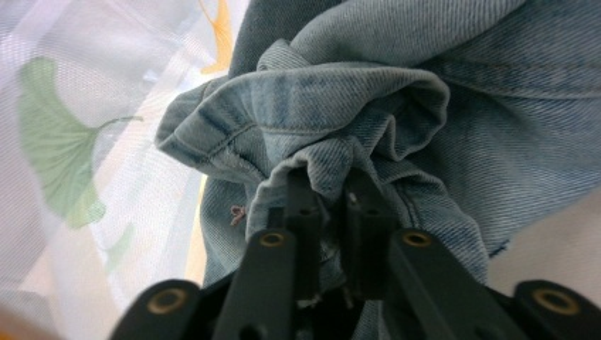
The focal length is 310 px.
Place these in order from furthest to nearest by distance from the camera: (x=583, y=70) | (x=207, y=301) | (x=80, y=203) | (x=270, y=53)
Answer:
(x=80, y=203)
(x=270, y=53)
(x=583, y=70)
(x=207, y=301)

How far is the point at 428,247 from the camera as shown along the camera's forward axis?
6.6cm

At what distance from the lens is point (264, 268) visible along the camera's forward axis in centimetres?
6.3

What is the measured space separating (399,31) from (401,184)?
0.052 meters

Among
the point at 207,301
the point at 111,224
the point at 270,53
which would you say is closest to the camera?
the point at 207,301

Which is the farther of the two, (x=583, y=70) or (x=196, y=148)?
(x=196, y=148)

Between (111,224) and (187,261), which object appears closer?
(187,261)

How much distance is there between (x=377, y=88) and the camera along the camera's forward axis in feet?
0.296

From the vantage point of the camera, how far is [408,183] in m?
0.112

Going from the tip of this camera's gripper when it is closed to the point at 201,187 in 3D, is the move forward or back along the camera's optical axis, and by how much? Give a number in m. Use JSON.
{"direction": "forward", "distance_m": 0.144}

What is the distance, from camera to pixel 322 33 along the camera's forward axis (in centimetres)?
9.7

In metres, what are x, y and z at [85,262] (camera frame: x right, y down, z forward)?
(-0.215, 0.093, 0.306)

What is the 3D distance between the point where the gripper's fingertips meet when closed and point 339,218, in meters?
0.025

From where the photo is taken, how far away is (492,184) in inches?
4.06

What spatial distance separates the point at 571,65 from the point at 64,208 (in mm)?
498

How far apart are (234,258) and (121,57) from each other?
0.426 meters

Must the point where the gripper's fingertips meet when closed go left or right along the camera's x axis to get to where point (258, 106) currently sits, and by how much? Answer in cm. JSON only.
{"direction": "left", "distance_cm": 2.3}

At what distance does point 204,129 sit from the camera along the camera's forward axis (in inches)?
4.96

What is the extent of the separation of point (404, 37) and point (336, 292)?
0.075m

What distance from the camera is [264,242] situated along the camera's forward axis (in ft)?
0.232

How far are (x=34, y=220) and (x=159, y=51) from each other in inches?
11.24

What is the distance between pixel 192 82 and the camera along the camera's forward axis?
356 mm

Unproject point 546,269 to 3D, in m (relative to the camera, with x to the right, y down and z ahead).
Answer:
(0.093, 0.038, 0.116)

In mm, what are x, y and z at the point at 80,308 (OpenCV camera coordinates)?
(-200, 125, 277)

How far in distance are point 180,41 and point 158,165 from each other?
0.219m

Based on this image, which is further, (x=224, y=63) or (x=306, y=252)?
(x=224, y=63)

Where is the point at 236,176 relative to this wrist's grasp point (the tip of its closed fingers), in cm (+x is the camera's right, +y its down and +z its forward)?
(-3.8, -0.5, 2.2)
